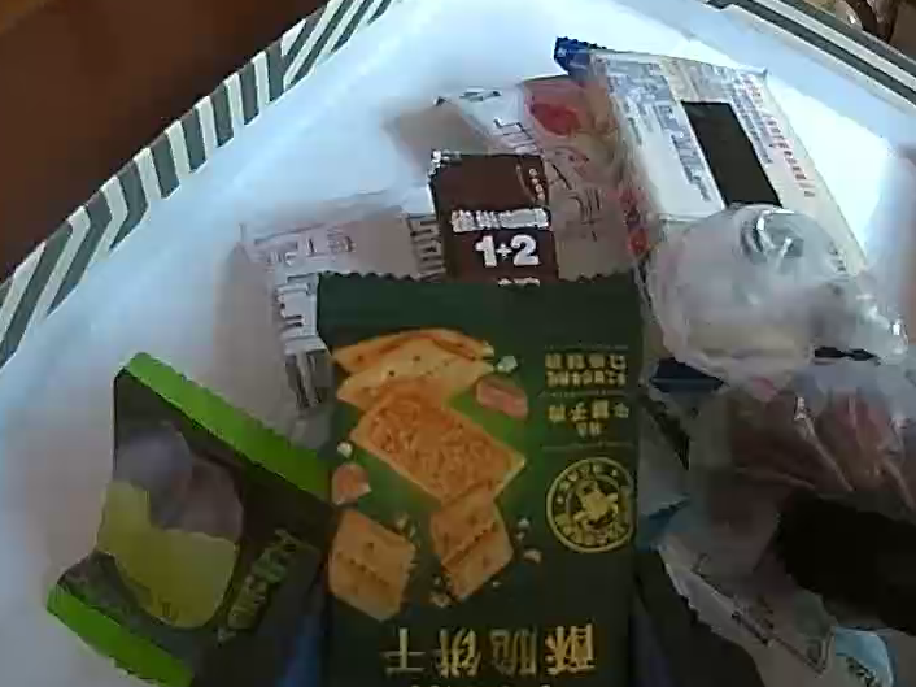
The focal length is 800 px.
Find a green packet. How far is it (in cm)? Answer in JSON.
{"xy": [479, 660], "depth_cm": 10.5}
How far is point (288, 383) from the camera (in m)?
0.182
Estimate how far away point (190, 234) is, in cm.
19.5
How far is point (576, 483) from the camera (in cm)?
11.4
